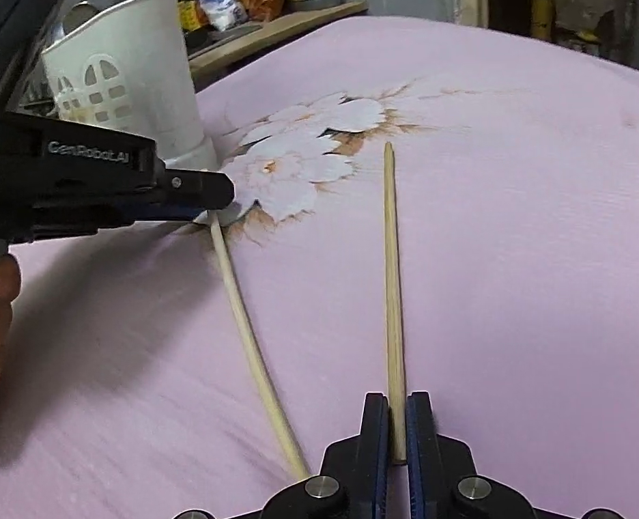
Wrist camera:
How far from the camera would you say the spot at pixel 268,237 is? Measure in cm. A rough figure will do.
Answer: I'd say 20 cm.
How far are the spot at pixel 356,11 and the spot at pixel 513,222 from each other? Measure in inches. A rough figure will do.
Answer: About 33 in, straight-line.
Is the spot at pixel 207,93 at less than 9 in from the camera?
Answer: no
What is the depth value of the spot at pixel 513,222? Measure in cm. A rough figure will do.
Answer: It's about 17 cm away.
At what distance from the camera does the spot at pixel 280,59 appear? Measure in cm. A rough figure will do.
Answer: Looks like 45 cm.
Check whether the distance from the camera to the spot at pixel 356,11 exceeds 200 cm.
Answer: no
